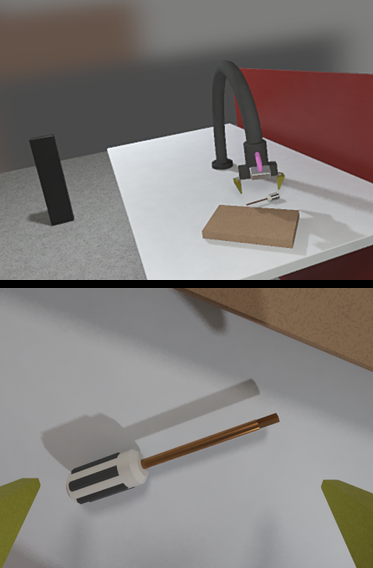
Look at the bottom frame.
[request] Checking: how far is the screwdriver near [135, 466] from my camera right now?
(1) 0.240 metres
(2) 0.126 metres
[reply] (2)
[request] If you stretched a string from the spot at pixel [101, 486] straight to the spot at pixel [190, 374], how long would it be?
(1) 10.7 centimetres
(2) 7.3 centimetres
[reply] (2)
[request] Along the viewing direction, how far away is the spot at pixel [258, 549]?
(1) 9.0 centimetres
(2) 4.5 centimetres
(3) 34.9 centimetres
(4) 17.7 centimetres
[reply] (4)
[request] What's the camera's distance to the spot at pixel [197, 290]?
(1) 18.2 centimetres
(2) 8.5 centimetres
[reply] (2)
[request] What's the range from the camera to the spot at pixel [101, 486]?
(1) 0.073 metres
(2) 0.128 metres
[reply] (2)
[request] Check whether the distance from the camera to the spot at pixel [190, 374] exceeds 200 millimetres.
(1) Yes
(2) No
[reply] (2)
